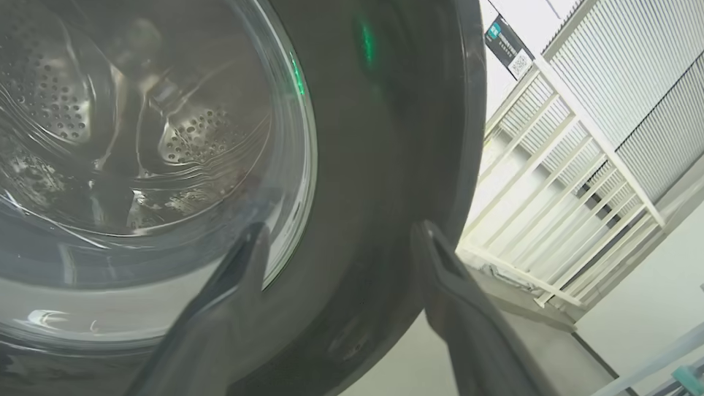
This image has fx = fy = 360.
[request] Of pixel [686, 95] and pixel [592, 64], which sits deeper in the scene?
[reply] Pixel [686, 95] is the farther one.
[request] So how far is pixel [686, 95] from pixel [646, 283]? (in m) A rough figure will do.
[reply] Best guess: 1.1 metres.
[request] I'd like the distance from the camera to pixel [646, 283]. (in m) A rough figure will do.
[reply] That's 2.1 metres.
[request] I'd like the distance from the camera to pixel [662, 198]. (in m) A rough figure will do.
[reply] Pixel [662, 198] sits about 2.2 metres away.
[request] Is the camera more than 4 metres away from pixel [673, 166]? Reply YES or NO.
[reply] NO
